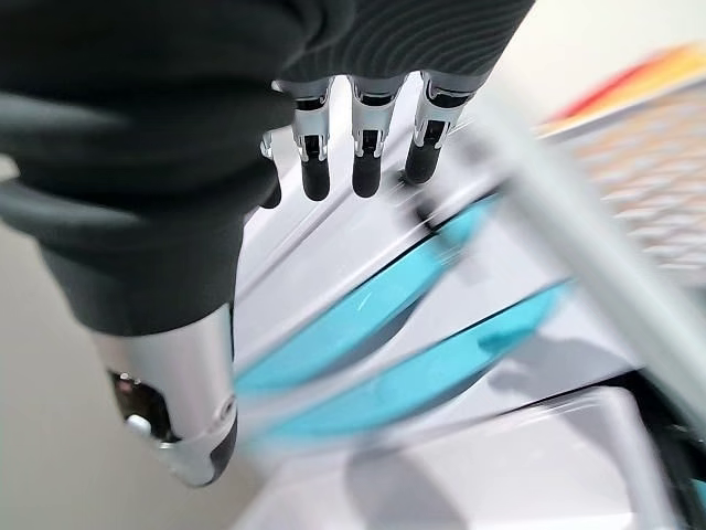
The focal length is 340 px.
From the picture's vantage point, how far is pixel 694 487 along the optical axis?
0.238 meters

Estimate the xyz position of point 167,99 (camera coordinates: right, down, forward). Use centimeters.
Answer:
(-2.4, -2.3, 4.6)

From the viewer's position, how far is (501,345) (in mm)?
263

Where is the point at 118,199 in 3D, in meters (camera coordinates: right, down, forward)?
(-0.034, -0.010, 0.051)

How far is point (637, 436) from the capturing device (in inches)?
9.60

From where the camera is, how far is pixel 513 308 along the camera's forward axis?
250 millimetres

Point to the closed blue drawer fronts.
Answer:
(363,321)

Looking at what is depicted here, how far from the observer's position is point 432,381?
0.298m

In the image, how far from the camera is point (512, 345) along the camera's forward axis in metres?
0.259

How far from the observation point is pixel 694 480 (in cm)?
23.7

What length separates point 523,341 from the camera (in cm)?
25.5
